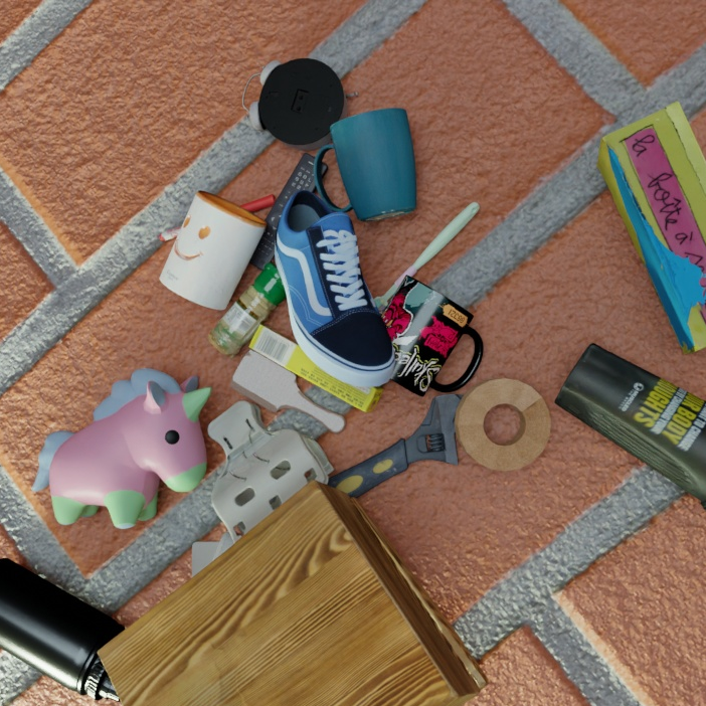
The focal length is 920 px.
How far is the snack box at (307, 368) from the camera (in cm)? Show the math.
Opposite edges: (252, 335), (376, 403)
Actual size across the line of sight ~ 15.2 cm
Size in pixels = sqrt((376 - 252)**2 + (403 - 335)**2) = 141 px
Distance from the camera = focal length * actual size / size in pixels = 920 * 15.2 / 141 = 99.2 cm
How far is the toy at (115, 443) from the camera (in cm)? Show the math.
Opposite edges: (52, 508), (210, 394)
Actual size across the line of sight ~ 21.4 cm
Size in pixels = sqrt((210 - 52)**2 + (508 - 394)**2) = 195 px
Distance from the camera = focal length * actual size / size in pixels = 920 * 21.4 / 195 = 101.0 cm
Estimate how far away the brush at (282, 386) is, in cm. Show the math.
Opposite edges: (237, 367), (344, 426)
Actual size across the line of sight ~ 13.5 cm
Size in pixels = sqrt((344 - 237)**2 + (426 - 367)**2) = 122 px
Distance from the camera = focal length * actual size / size in pixels = 920 * 13.5 / 122 = 101.8 cm
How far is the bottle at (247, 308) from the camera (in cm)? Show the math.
Opposite edges: (279, 275), (216, 349)
Actual size across the line of sight ~ 10.7 cm
Size in pixels = sqrt((279 - 216)**2 + (349 - 275)**2) = 97 px
Distance from the camera = focal length * actual size / size in pixels = 920 * 10.7 / 97 = 101.5 cm
